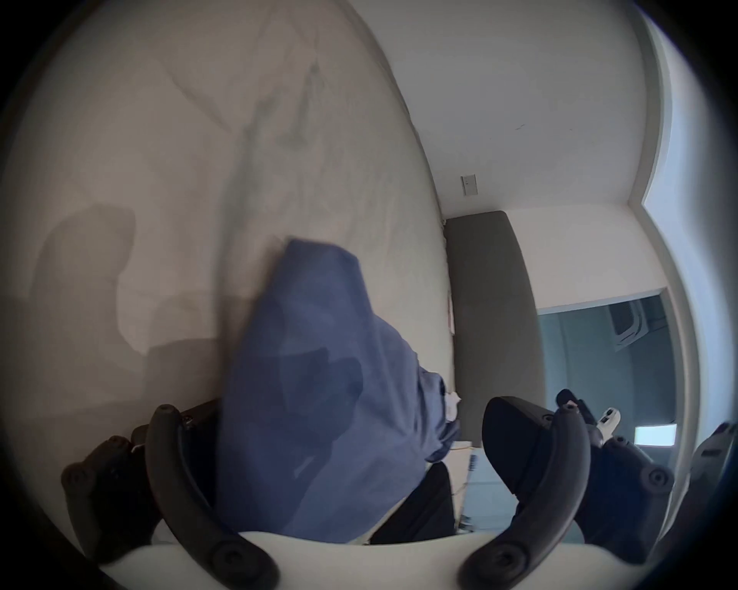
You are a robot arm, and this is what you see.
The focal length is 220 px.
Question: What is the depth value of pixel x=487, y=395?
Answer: 902 mm.

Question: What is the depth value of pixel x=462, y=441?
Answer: 846 mm.

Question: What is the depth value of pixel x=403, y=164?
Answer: 497 mm.

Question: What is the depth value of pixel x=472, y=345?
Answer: 1055 mm.

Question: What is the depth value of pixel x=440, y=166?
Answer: 1205 mm.

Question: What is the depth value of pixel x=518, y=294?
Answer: 1060 mm.

